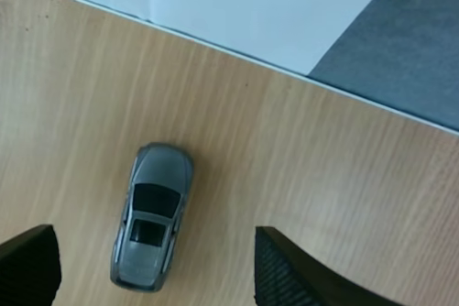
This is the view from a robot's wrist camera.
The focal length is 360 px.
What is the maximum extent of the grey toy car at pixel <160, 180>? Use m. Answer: 0.066 m
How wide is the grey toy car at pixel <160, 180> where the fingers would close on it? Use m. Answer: 0.025 m
